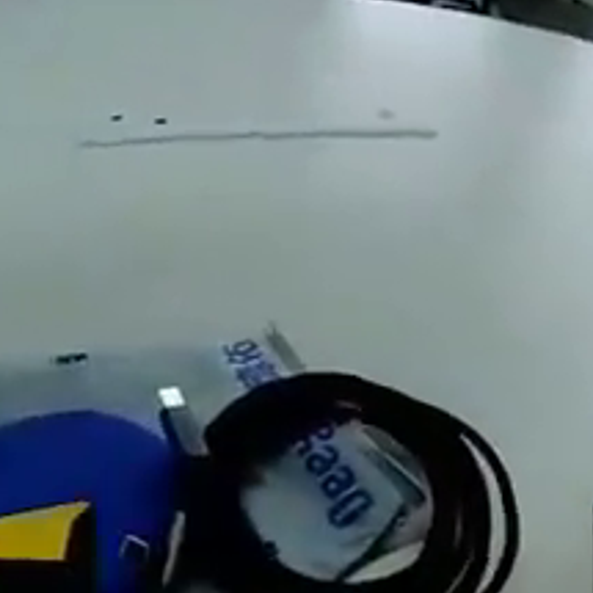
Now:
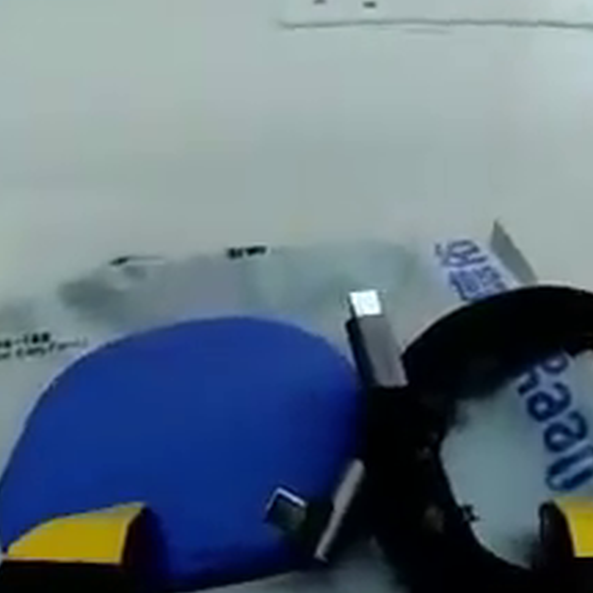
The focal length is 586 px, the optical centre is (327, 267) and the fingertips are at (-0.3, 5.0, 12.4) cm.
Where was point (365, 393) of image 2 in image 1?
[178, 461]
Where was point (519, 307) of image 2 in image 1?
[292, 390]
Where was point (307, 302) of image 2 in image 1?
[126, 398]
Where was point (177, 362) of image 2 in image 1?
[31, 448]
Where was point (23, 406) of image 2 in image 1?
out of view
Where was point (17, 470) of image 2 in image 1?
out of view
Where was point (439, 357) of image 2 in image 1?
[232, 432]
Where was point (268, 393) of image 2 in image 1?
[106, 467]
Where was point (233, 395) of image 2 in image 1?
[78, 472]
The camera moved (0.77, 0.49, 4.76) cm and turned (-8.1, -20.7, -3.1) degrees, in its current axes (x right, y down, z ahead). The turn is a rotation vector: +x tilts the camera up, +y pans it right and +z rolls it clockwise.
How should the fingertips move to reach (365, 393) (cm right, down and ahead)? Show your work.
Same point in image 1: (178, 461)
Lens distortion: too large to triangulate
Depth by eye: about 13.1 cm
Right of the camera = (x - centre x) * depth / focal length = (365 - 327) * 13.1 / 586 = 0.8 cm
Down from the camera = (y - centre y) * depth / focal length = (393 - 267) * 13.1 / 586 = 2.8 cm
Offset = (right, down, depth) - fingertips = (0.8, 2.8, 13.1) - (-0.3, 5.0, 12.4) = (1.1, -2.2, 0.7) cm
Between the fingers? no
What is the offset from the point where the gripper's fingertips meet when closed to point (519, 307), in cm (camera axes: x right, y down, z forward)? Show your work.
Same point in image 1: (292, 390)
Lens distortion: too large to triangulate
Depth by eye: about 15.2 cm
Right of the camera: about 5.2 cm
Down from the camera: about 1.1 cm
Offset = (right, down, depth) - fingertips = (5.2, 1.1, 15.2) - (-0.3, 5.0, 12.4) = (5.5, -3.9, 2.8) cm
Between the fingers? no
